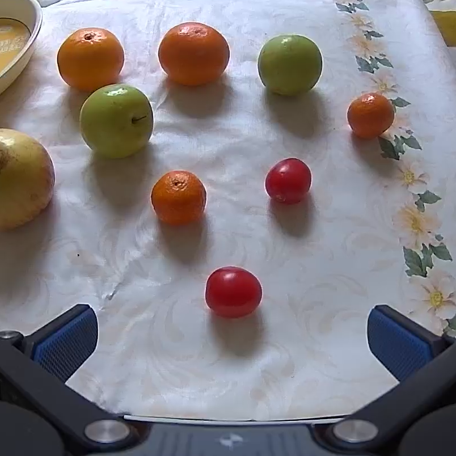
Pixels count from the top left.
**Am I right that the red tomato at (x=231, y=288) is wider than 0.6 inches?**
yes

**How far is it from the green apple at (x=115, y=117) over to the red tomato at (x=231, y=288)? No need to be exact.**
5 inches

